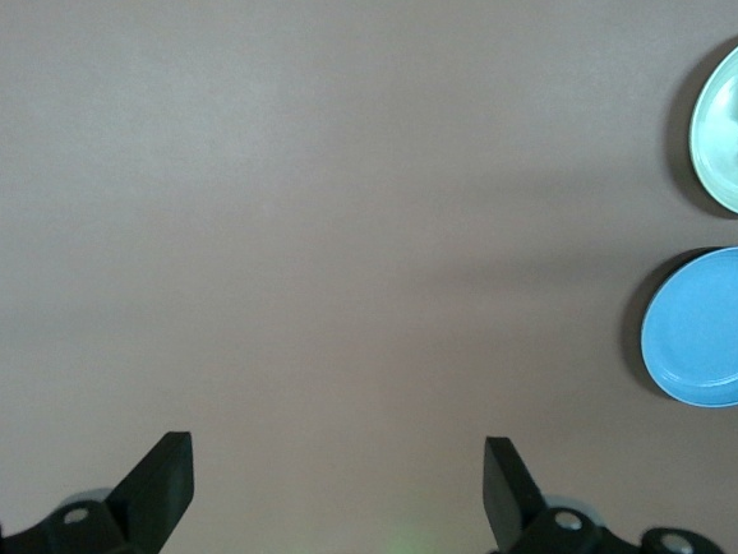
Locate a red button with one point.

I can't answer that: there isn't a red button in the photo.

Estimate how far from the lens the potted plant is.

This photo doesn't show any potted plant.

Where in the image do you see a mint plate, and how far from the camera (in mm)?

<723, 129>, 520 mm

Give an estimate of the distance between the point at <404, 263> and the point at <109, 484>.

487 mm

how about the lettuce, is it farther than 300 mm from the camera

I can't see the lettuce here.

